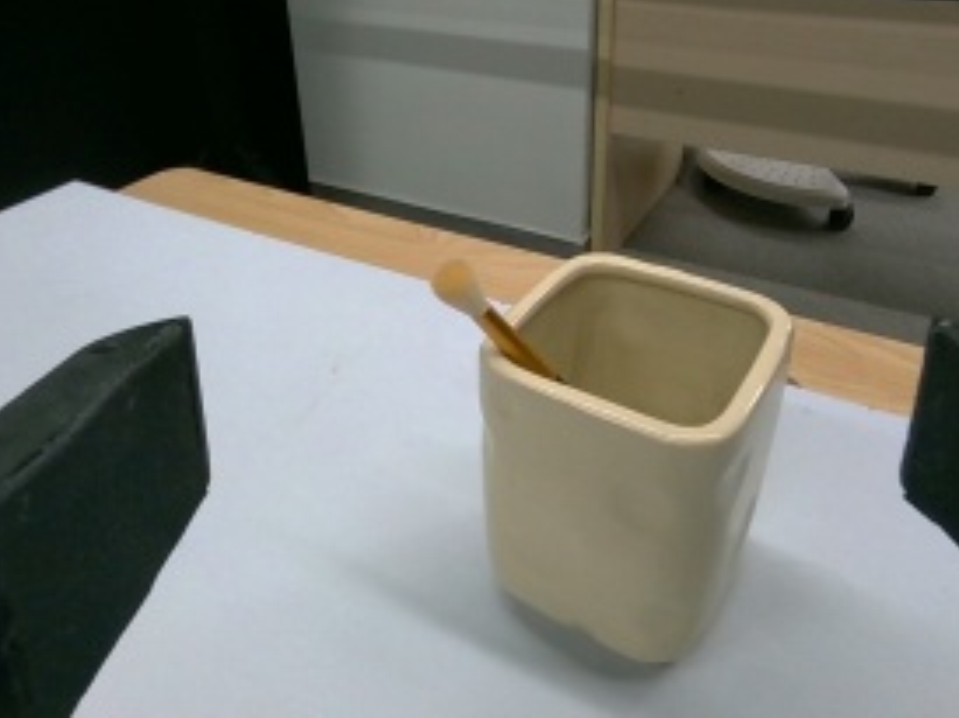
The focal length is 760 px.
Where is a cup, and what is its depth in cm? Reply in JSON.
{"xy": [628, 446], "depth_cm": 20.1}
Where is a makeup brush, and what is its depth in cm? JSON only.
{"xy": [456, 288], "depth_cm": 21.0}
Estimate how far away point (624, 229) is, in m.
1.775
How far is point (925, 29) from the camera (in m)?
1.148
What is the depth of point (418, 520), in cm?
31.0
